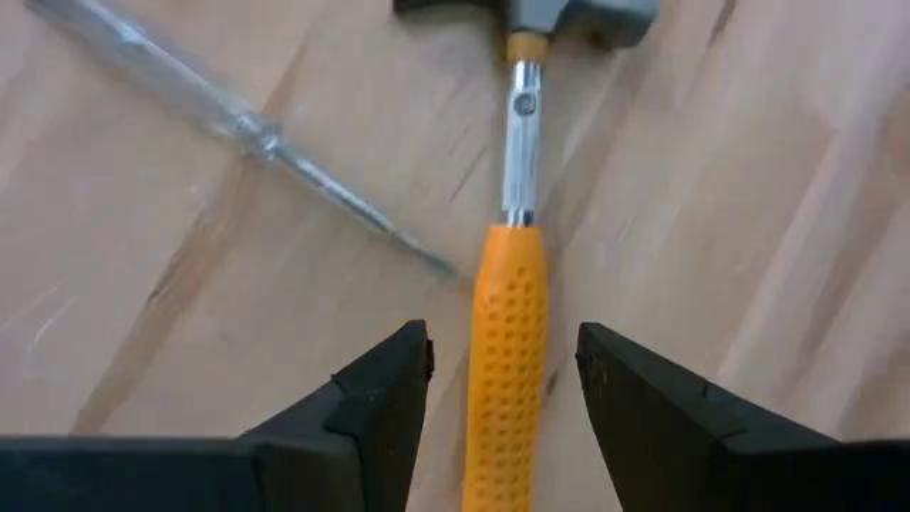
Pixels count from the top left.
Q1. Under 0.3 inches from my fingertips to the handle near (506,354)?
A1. No

